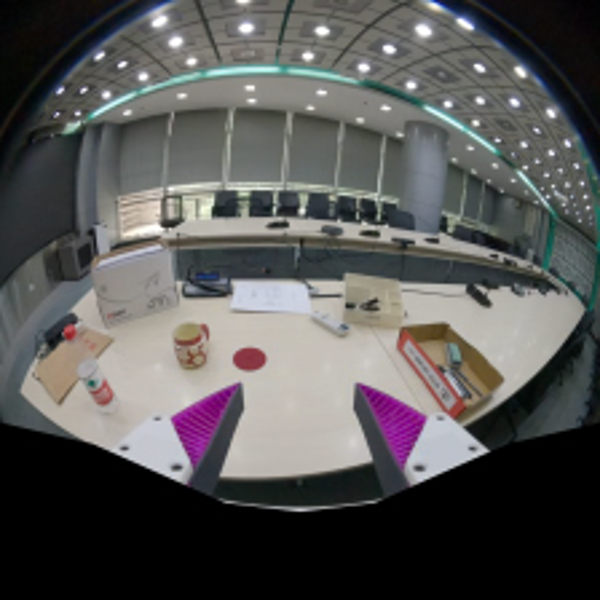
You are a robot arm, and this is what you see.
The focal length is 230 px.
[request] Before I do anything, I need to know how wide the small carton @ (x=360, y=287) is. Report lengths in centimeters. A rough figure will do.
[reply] Approximately 21 centimeters.
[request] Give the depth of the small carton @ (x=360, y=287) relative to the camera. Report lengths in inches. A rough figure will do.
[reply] Approximately 33 inches.
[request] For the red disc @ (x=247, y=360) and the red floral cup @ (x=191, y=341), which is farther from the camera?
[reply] The red disc.
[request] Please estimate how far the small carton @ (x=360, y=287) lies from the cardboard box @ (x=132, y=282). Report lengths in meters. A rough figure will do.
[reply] Approximately 0.81 meters.
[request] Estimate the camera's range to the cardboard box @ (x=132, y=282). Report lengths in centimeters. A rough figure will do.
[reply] Approximately 63 centimeters.
